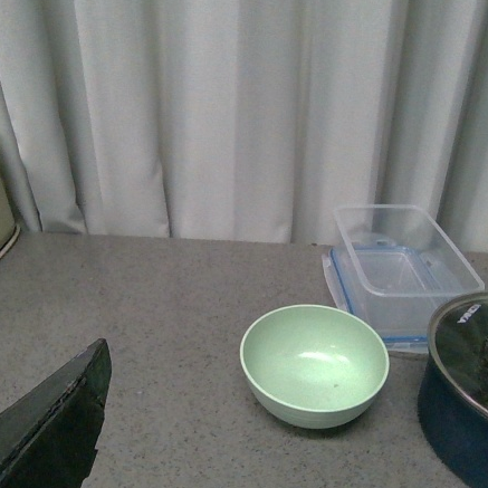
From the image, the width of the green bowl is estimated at 0.13 metres.
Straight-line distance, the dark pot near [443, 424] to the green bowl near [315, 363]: 0.13 metres.
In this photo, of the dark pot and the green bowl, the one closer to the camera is the dark pot.
